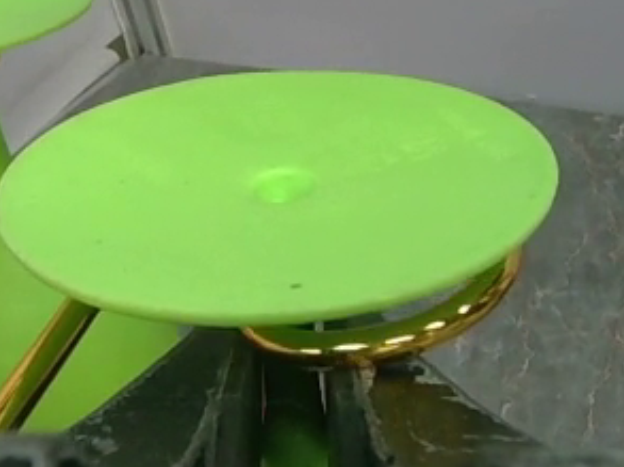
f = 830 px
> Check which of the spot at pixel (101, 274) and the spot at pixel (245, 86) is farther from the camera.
The spot at pixel (245, 86)
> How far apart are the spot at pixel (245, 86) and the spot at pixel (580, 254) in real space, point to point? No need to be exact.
40 cm
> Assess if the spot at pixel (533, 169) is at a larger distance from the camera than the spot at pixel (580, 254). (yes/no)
No
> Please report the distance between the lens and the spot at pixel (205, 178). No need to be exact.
12 cm
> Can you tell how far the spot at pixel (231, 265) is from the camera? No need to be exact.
10 cm
